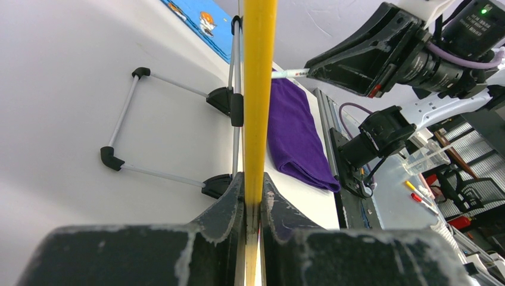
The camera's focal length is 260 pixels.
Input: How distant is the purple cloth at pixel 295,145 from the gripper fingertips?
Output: around 12.0 inches
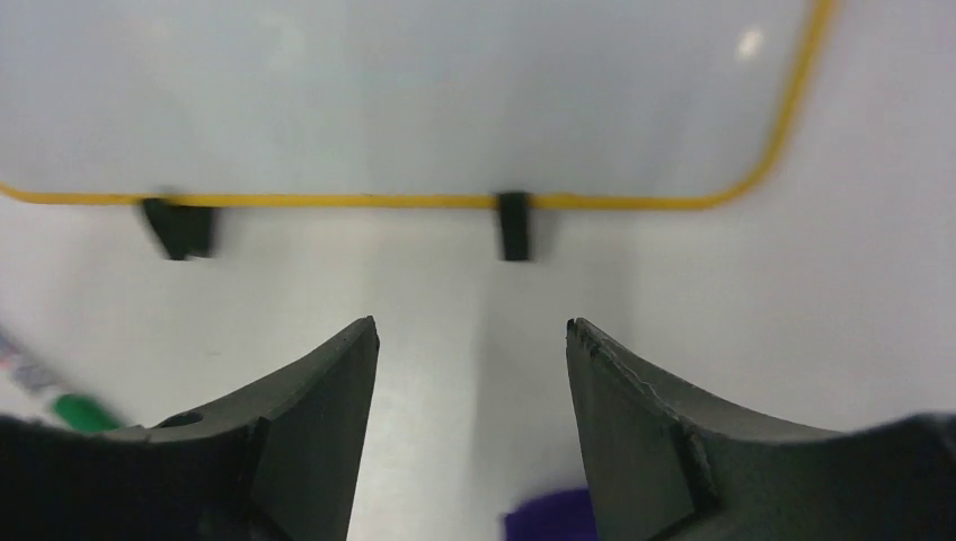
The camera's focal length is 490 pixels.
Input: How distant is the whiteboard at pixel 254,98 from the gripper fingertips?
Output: around 4.8 inches
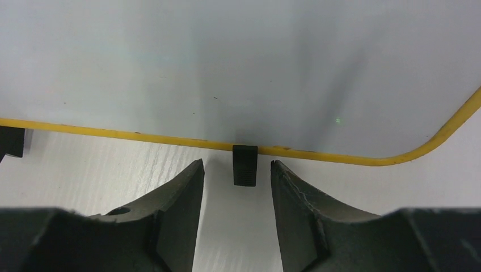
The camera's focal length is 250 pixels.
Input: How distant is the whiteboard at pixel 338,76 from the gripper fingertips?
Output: around 3.0 inches
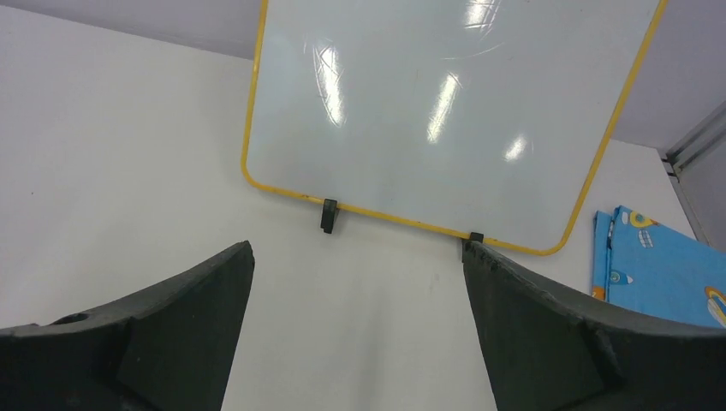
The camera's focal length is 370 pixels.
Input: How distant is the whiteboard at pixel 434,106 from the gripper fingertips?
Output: around 9.6 inches
